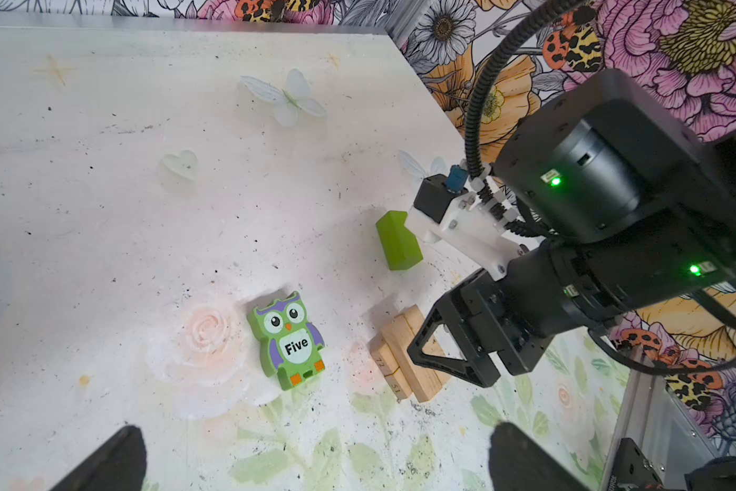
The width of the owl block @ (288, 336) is 5.4 centimetres.
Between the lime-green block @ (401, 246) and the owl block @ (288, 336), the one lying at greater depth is the lime-green block.
